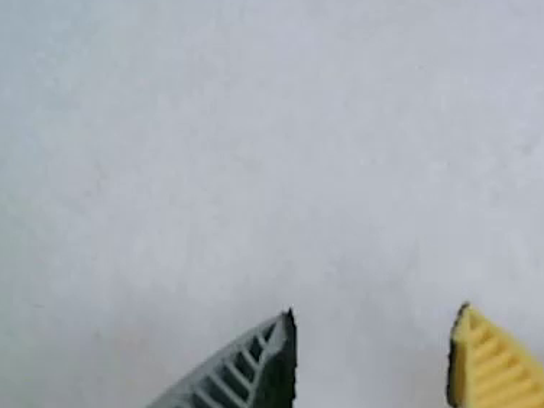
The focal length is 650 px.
- In this photo, does the spot at (222, 279) lie less than 10 cm from the point the shot was taken from? Answer yes or no.
- No
- Camera distance of the spot at (86, 16)? [cm]
- 32.8 cm
- Give me the depth of the spot at (183, 19). [cm]
- 32.0 cm
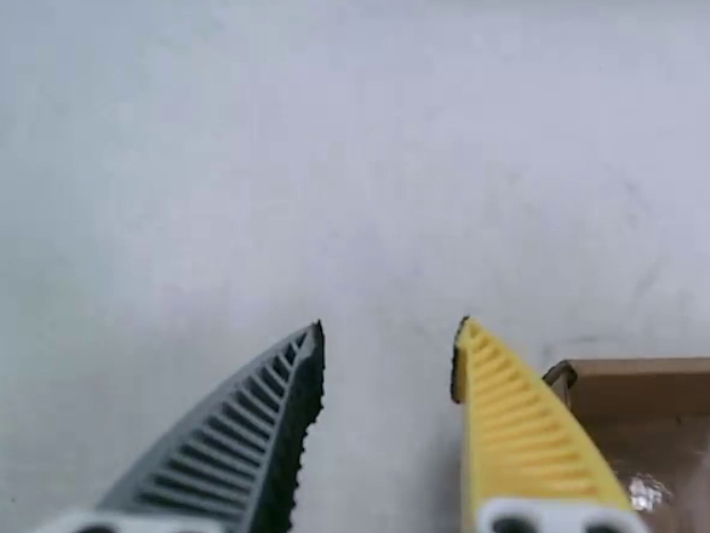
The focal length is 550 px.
- In this photo, does the spot at (557, 475) lie less than 4 cm from the point the shot was taken from? Answer yes or no.
- No
- Camera distance of the spot at (84, 204)? [cm]
- 25.8 cm
- Give me the depth of the spot at (362, 138). [cm]
- 27.5 cm
